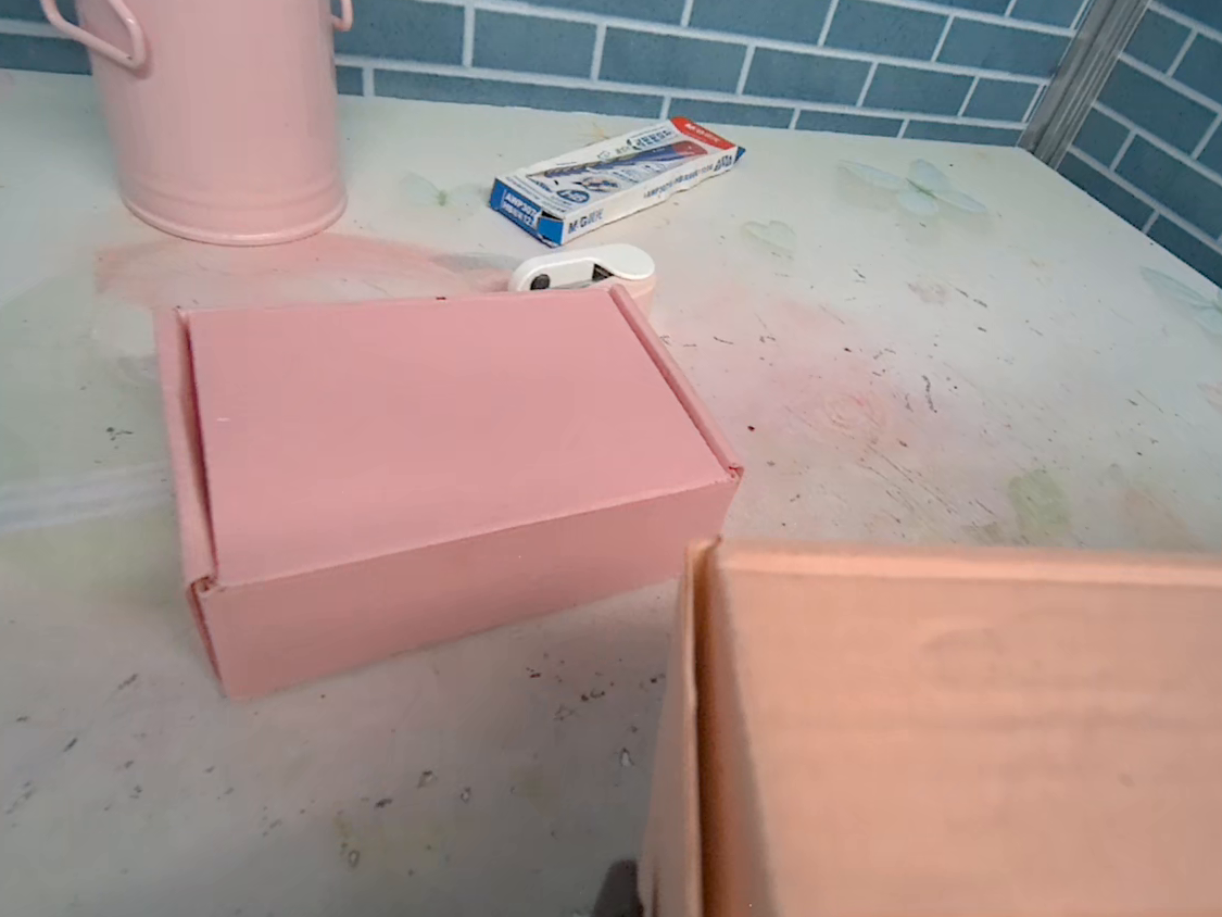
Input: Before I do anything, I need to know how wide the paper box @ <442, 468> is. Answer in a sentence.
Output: The true width of the paper box @ <442, 468> is 10.9cm.
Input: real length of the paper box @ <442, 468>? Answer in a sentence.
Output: The length of the paper box @ <442, 468> is about 15.3cm.
